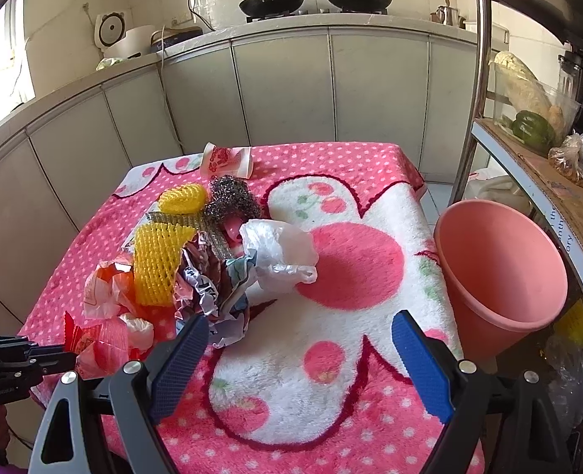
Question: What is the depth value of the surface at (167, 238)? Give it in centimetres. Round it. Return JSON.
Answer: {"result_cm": 22}

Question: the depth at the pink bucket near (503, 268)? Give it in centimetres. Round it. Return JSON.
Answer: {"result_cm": 34}

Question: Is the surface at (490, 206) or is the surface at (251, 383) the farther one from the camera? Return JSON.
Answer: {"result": "surface at (490, 206)"}

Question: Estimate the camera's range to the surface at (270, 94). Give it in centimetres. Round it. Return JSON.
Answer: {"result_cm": 96}

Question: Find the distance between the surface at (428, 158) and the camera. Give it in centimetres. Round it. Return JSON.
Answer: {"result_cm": 103}

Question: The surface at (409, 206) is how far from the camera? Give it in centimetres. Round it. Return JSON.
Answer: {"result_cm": 26}

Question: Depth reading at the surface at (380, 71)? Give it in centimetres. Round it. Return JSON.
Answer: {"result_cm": 81}

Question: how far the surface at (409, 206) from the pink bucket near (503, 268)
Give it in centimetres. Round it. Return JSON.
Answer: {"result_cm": 27}

